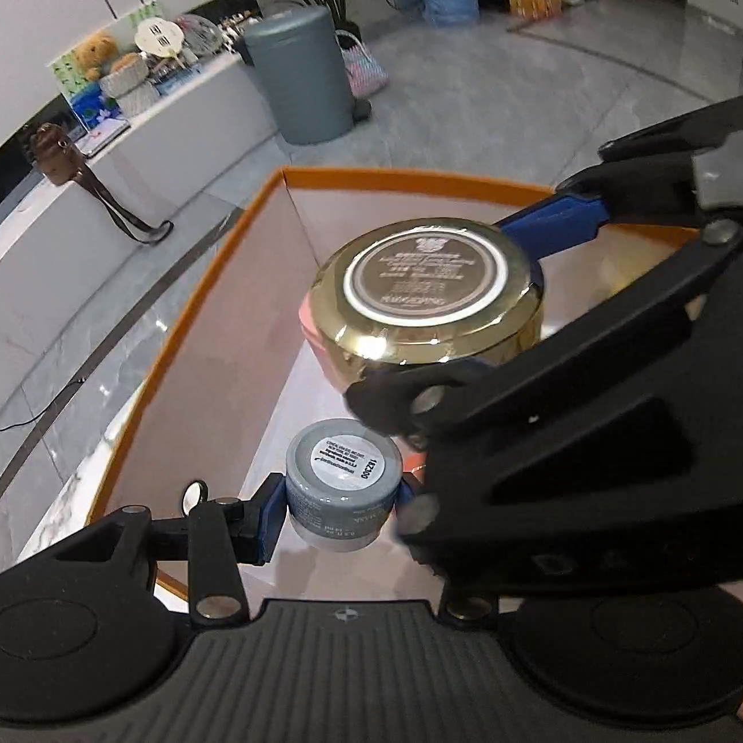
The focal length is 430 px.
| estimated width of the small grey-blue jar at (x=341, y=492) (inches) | 1.4 |
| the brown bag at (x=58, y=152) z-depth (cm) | 77.7 |
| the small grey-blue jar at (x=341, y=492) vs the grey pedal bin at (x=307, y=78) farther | grey pedal bin |
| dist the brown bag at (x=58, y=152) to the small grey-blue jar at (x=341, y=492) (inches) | 45.1 |
